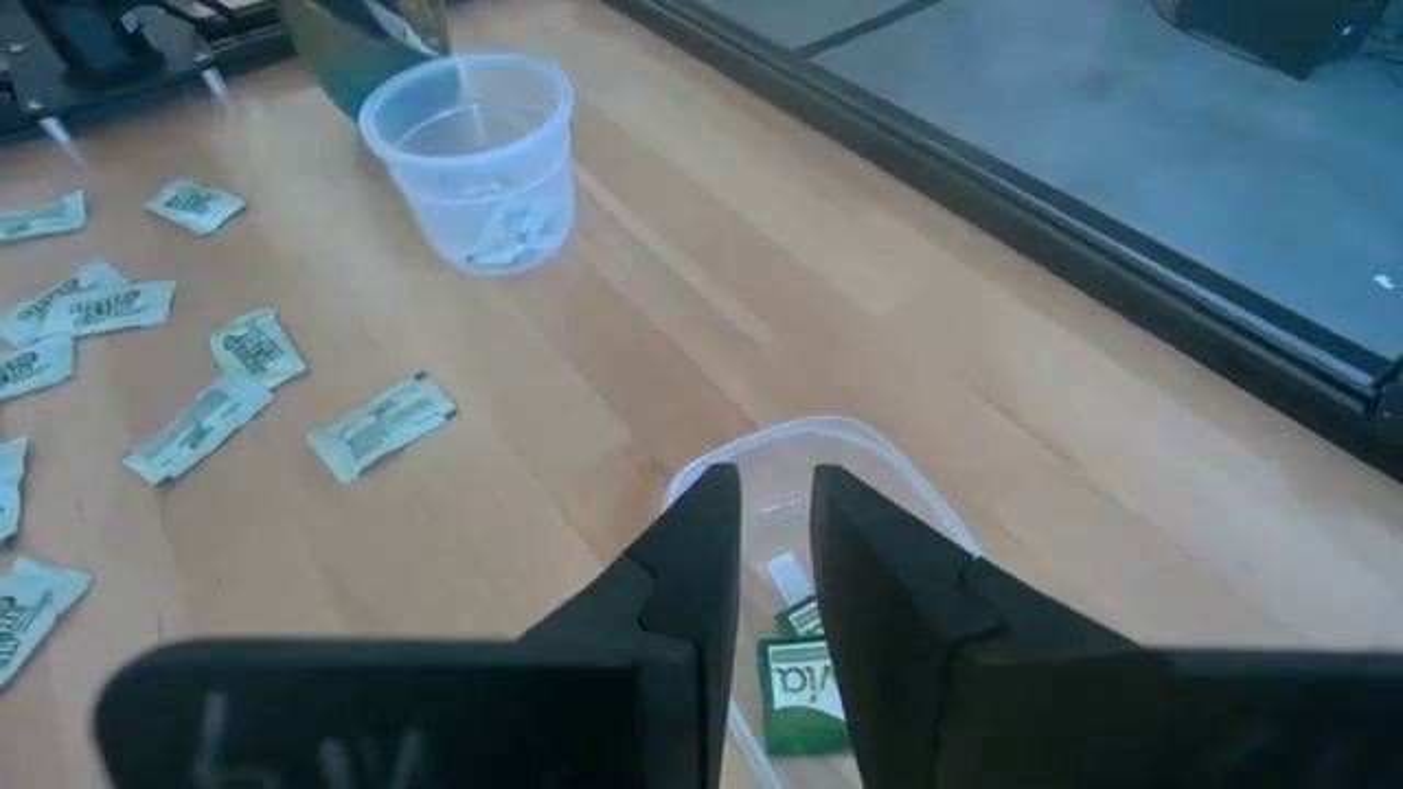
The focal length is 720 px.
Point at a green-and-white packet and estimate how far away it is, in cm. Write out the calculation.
Position in the image: (411, 406)
Edge pixels: (323, 461), (440, 388)
Size in the image = sqrt((440 - 323)^2 + (461 - 388)^2) = 138 px
Physical size: about 6.3 cm
Distance = focal length * physical size / size in the image = 720 * 6.3 / 138 = 32.9 cm
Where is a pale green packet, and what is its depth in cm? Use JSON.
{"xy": [187, 204], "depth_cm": 46.3}
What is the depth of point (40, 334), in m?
0.389
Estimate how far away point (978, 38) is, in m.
2.439
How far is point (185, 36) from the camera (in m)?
0.572
